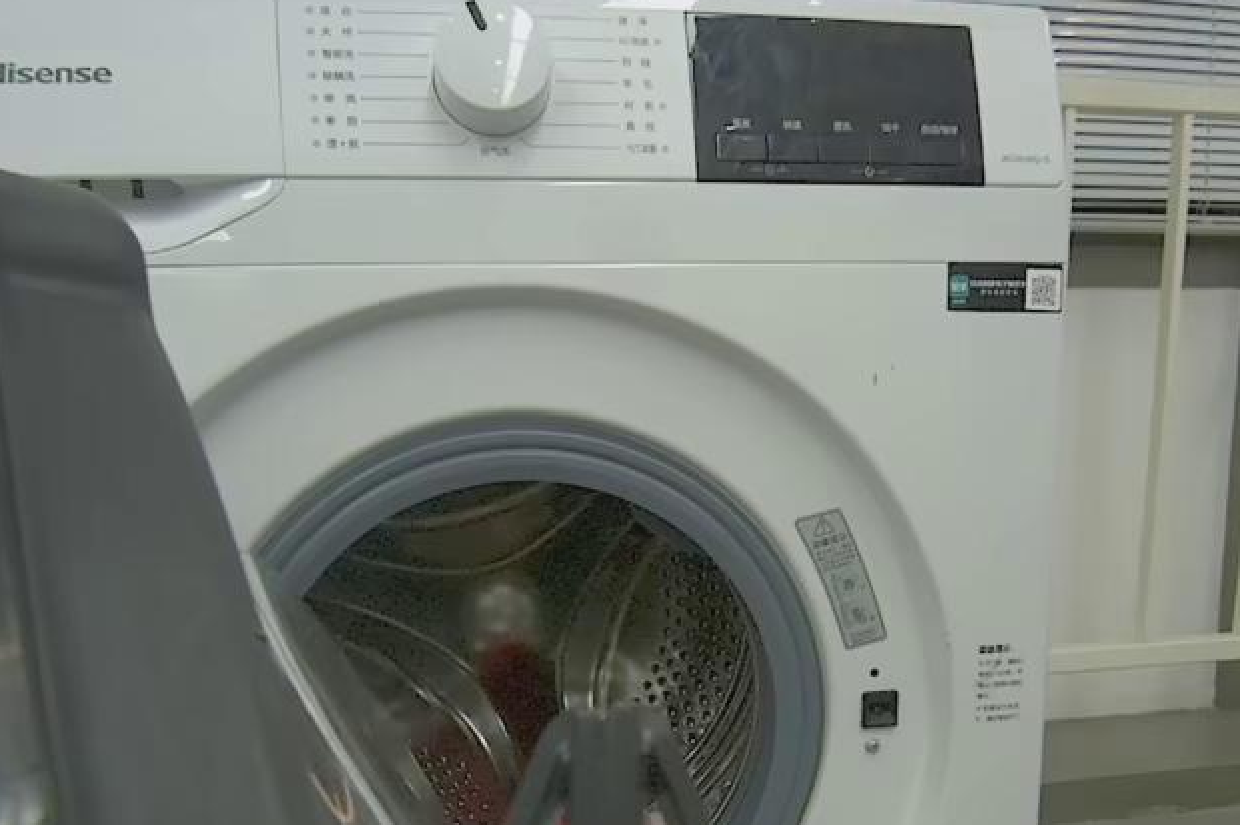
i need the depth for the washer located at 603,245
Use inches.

around 17.9 inches

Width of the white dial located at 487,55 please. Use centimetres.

around 5.0 centimetres

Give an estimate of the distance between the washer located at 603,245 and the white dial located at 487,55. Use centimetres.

around 9.5 centimetres

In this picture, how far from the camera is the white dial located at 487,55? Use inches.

around 16.9 inches

